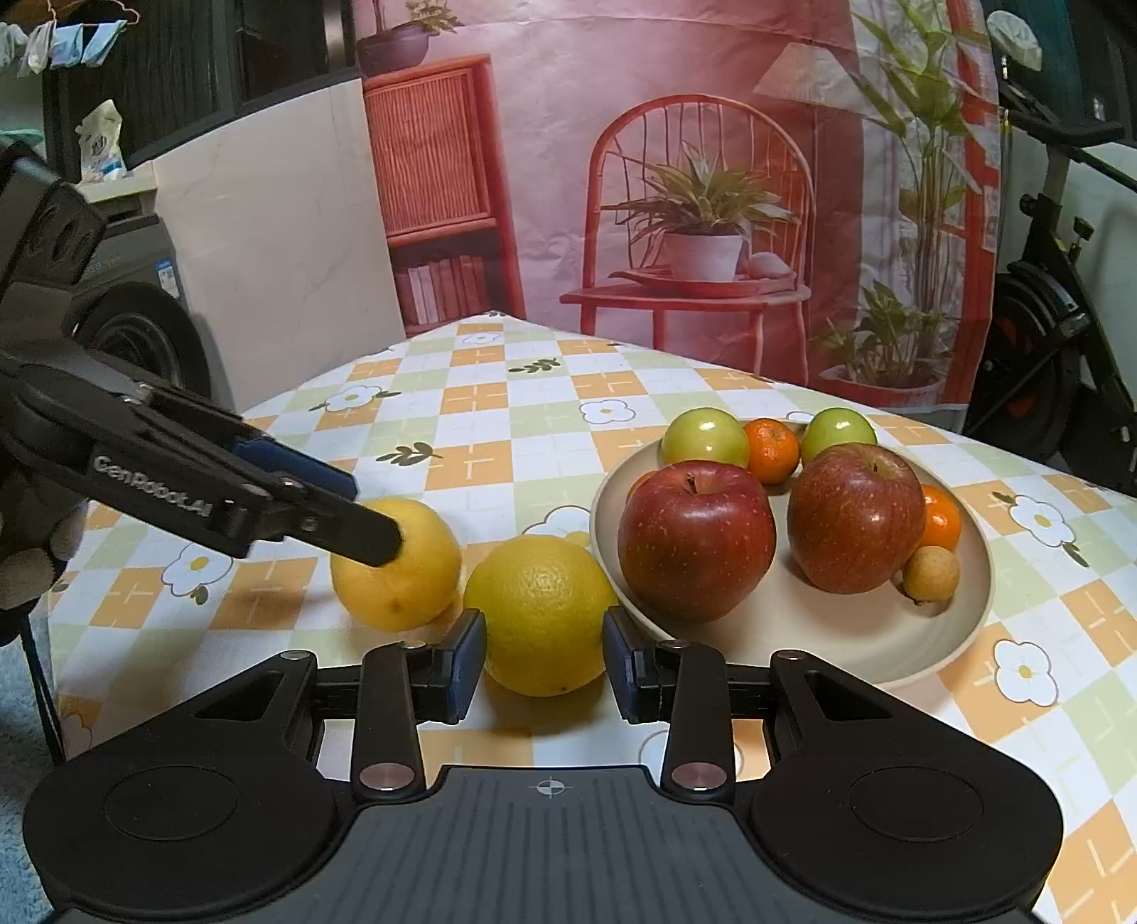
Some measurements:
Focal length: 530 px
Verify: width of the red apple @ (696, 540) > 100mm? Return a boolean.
false

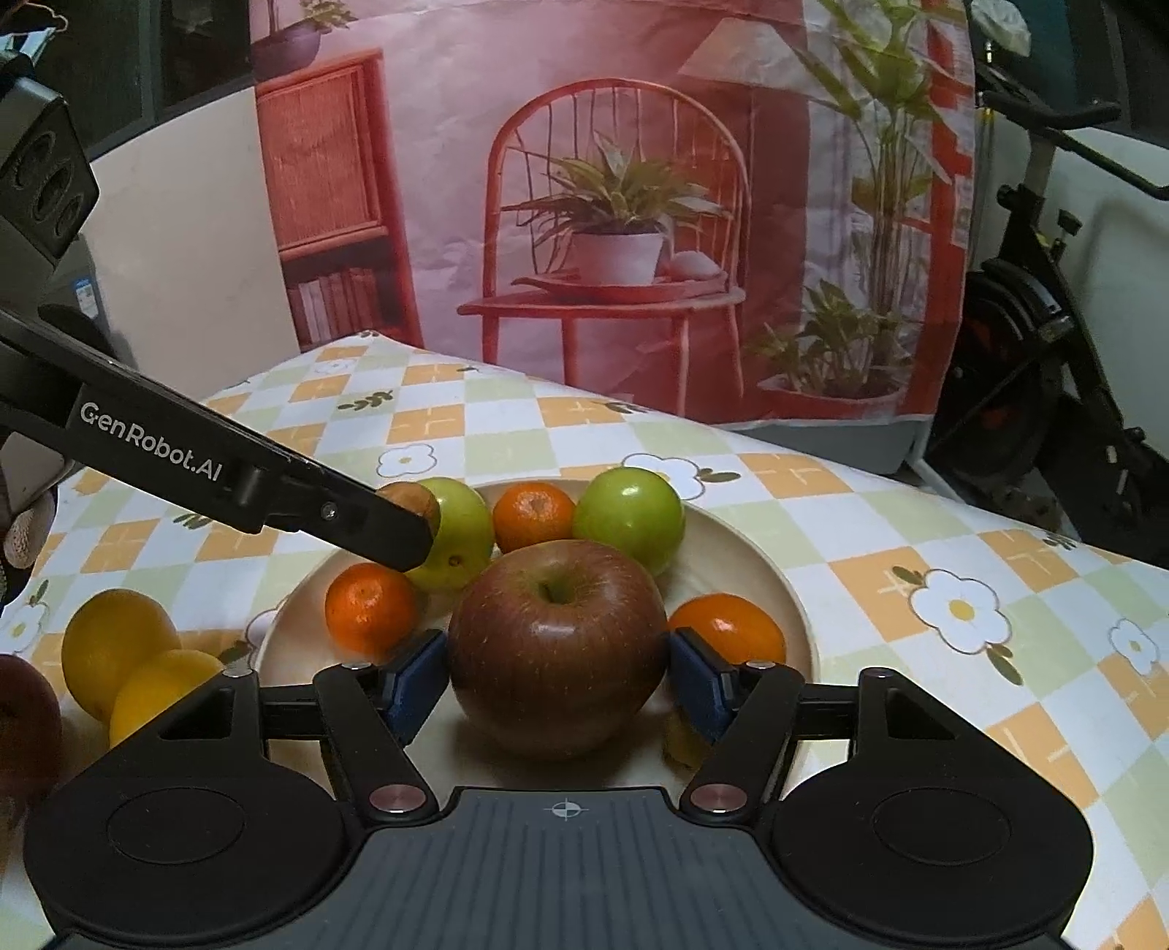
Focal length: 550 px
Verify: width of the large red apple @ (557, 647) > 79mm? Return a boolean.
false

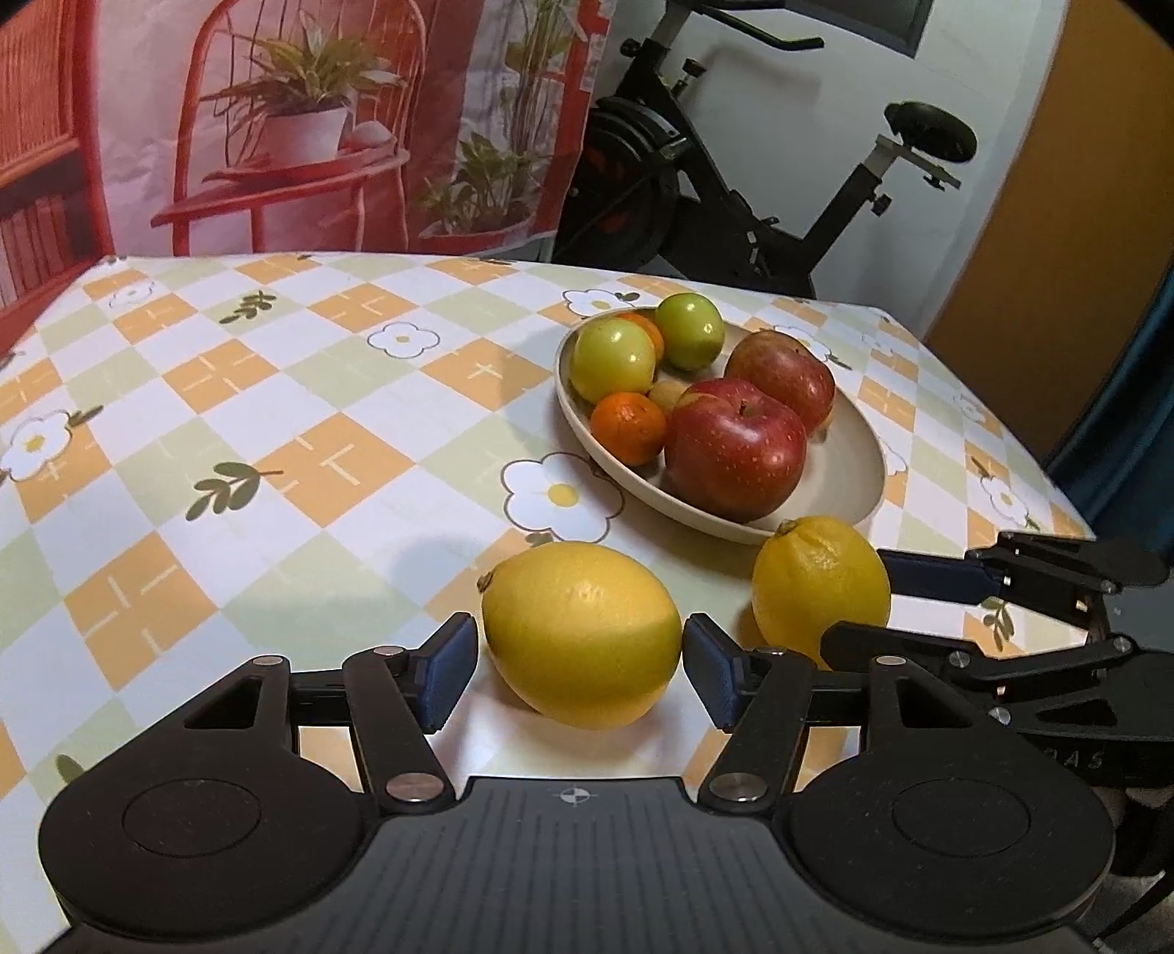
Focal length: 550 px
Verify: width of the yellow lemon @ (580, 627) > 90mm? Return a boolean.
false

